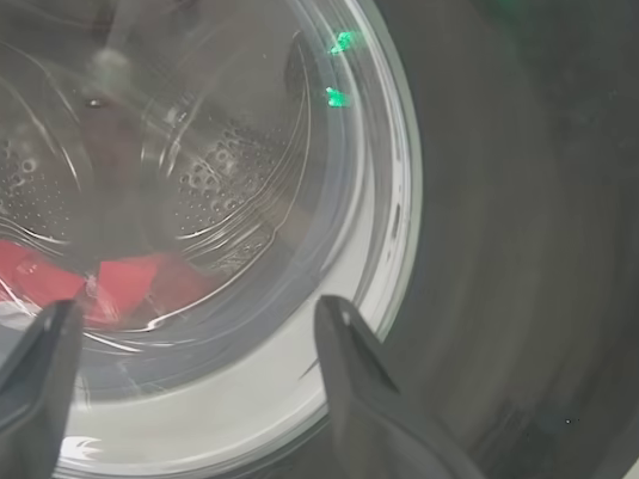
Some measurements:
- depth reading for point (333, 153): 334 millimetres
- point (232, 300) distance to camera: 381 millimetres
- point (104, 317)/point (66, 57) farther from lens: point (104, 317)
- depth of point (351, 57): 313 millimetres
- point (177, 409) camera range: 374 millimetres
- point (114, 287) distance to camera: 394 millimetres
- point (177, 409) ↔ point (104, 317) distance: 83 millimetres
